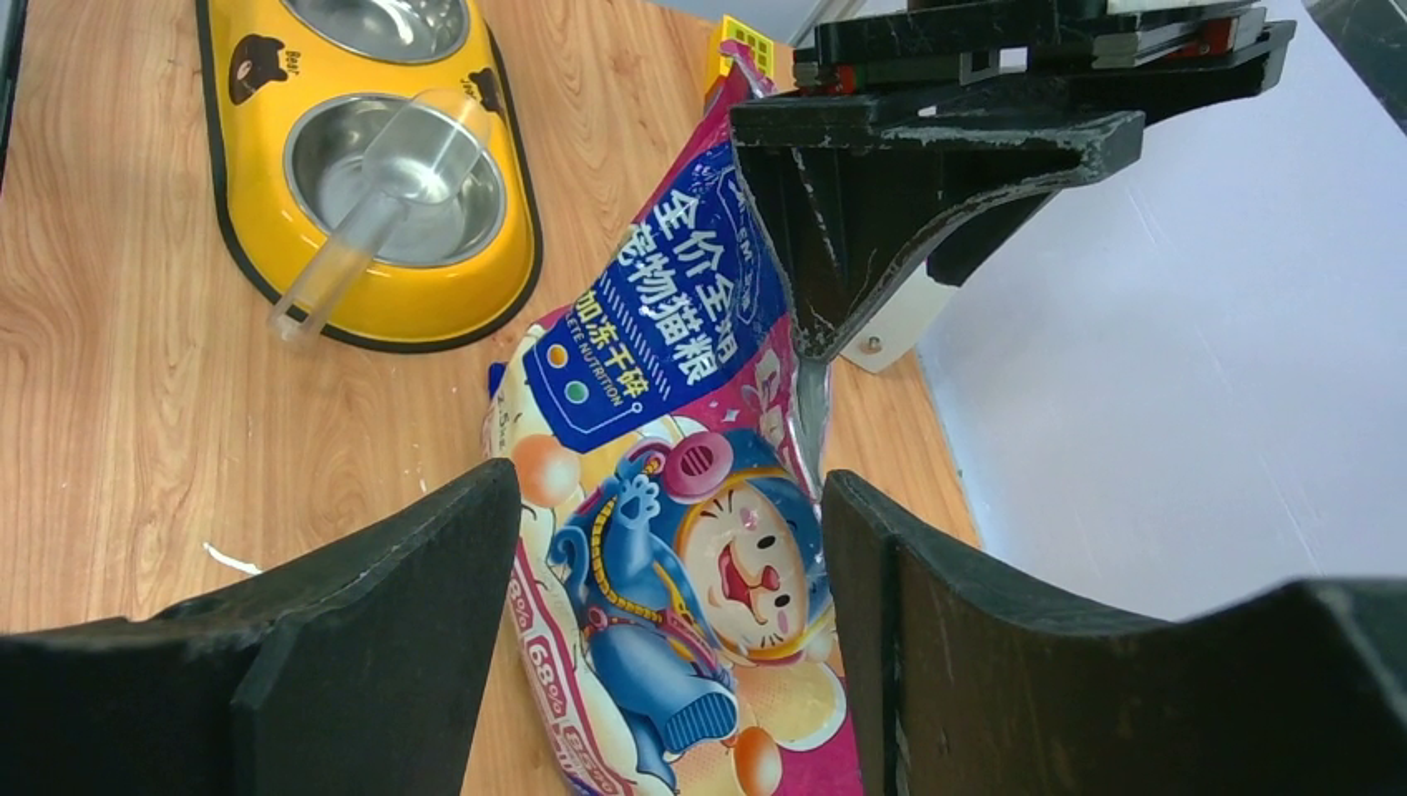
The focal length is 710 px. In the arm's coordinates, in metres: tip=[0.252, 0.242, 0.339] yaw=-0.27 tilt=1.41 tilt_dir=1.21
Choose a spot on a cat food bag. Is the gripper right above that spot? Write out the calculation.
Cat food bag: pixel (671, 612)
Going straight down, the gripper lands at: (391, 669)
Gap right in the image: about 0.084 m
Gap up in the image: about 0.010 m
Image right, in the arm's axes = (cos(yaw), sin(yaw)) = (cos(-0.27), sin(-0.27)) = (0.964, -0.267)
Image up, in the arm's axes = (-sin(yaw), cos(yaw)) = (0.267, 0.964)
Move = gap right * image right + gap up * image up = 0.084 * (0.964, -0.267) + 0.010 * (0.267, 0.964) = (0.084, -0.013) m
Goal = tip + move = (0.252, 0.242) + (0.084, -0.013) = (0.336, 0.229) m
Length of the move = sqrt(0.084^2 + (-0.013)^2) = 0.085 m
Lined up (within 0.02 m)? 0.085 >= 0.02, so no
